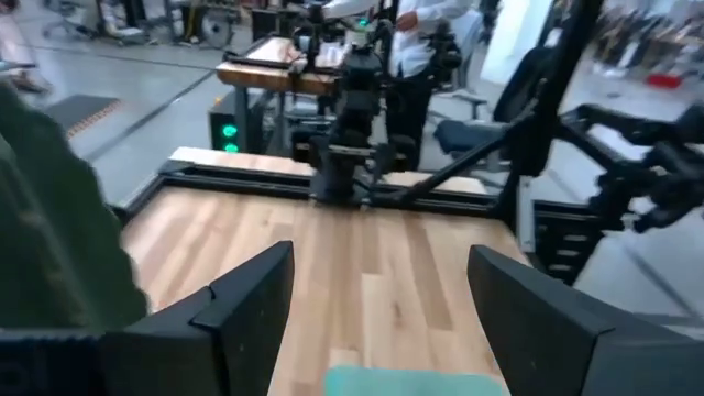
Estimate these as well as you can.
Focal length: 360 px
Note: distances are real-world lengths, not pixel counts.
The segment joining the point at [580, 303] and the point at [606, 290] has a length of 2.46 m.
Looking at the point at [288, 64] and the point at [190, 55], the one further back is the point at [190, 55].
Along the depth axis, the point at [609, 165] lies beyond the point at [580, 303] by 0.72 m.
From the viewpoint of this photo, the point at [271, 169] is 0.85 m away.
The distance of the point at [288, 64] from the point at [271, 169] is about 1.20 m.
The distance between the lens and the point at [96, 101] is 3.52 m.
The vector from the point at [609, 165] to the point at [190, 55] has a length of 5.87 m.
